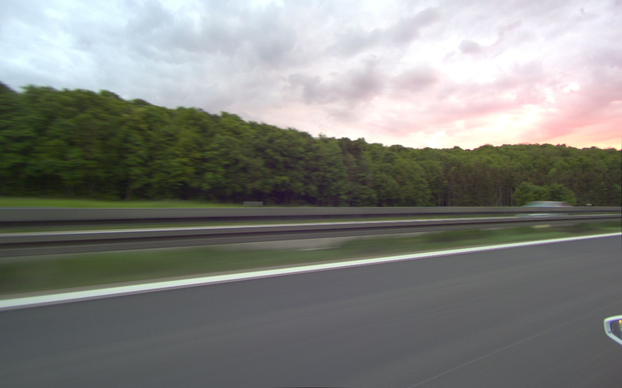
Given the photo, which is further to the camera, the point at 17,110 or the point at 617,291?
the point at 17,110

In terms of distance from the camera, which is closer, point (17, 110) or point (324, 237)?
point (324, 237)

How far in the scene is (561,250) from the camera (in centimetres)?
936

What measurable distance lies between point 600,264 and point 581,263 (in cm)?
44

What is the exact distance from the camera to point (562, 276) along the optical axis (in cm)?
616

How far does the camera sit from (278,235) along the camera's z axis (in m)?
7.05

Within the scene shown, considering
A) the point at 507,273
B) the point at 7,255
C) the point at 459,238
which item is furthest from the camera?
the point at 459,238

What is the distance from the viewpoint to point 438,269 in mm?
6477

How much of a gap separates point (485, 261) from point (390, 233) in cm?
237

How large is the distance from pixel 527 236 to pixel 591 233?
492 centimetres

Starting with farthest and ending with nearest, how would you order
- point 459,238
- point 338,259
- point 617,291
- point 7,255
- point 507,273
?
point 459,238
point 338,259
point 507,273
point 617,291
point 7,255

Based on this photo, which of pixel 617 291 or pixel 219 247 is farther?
pixel 219 247

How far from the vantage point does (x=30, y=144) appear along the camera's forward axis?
77.0 metres

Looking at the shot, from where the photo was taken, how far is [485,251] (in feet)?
28.7

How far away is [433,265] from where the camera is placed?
22.5 feet

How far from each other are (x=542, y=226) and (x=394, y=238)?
10800 mm

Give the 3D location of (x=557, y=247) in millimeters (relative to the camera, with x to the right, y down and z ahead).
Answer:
(7552, 1513, 9858)

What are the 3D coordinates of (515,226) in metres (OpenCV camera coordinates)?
(8.11, 1.16, 12.79)

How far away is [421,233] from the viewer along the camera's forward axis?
1150 centimetres

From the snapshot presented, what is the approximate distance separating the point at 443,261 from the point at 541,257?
2.94m

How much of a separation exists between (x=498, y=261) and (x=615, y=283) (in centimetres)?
207

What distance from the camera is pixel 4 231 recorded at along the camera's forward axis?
6103mm

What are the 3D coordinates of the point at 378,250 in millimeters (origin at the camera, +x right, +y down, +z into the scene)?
(1864, 1472, 9076)
